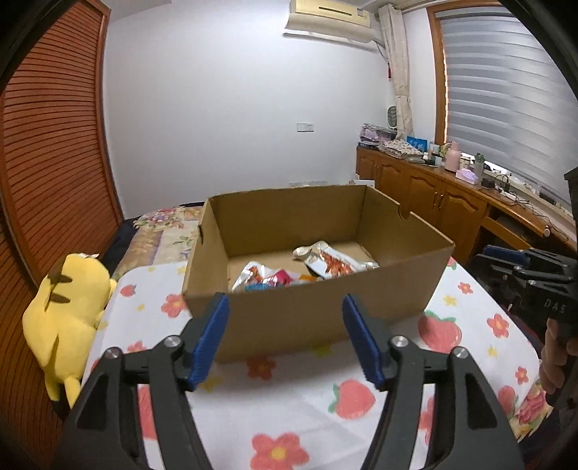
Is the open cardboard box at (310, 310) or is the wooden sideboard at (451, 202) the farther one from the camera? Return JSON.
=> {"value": "wooden sideboard"}
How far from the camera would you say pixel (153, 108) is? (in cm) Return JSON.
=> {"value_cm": 147}
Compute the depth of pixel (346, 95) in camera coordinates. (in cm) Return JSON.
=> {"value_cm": 187}
